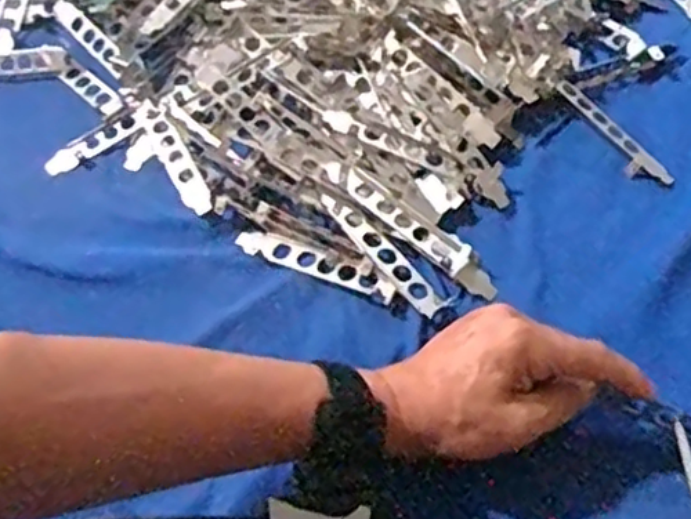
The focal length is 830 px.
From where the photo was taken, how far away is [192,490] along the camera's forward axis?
476 millimetres

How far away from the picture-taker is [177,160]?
23.75 inches

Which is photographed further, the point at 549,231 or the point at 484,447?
the point at 549,231

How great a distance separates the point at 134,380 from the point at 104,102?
1.168 feet

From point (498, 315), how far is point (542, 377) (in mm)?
40

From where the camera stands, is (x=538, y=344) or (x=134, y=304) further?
(x=134, y=304)

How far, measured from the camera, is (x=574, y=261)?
544mm

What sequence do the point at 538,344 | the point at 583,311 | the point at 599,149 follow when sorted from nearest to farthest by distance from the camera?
the point at 538,344, the point at 583,311, the point at 599,149

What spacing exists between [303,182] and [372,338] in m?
0.12

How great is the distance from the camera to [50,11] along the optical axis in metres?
0.72

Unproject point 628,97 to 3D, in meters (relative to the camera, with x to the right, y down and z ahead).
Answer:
(0.209, -0.120, 0.607)

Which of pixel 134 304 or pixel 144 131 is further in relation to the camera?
pixel 144 131

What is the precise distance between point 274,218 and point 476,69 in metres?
0.19

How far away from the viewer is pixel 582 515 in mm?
447

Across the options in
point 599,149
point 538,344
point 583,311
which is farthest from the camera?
point 599,149

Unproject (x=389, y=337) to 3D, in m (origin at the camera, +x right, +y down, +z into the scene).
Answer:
(0.027, 0.048, 0.515)

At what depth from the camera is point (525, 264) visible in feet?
1.78

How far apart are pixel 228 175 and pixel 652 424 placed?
321 mm

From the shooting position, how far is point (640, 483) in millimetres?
449

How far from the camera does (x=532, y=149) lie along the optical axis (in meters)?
0.59

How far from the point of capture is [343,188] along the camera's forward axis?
0.56 meters

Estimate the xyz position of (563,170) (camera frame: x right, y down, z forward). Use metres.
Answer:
(0.153, -0.063, 0.580)

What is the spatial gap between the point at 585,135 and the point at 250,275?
0.841ft
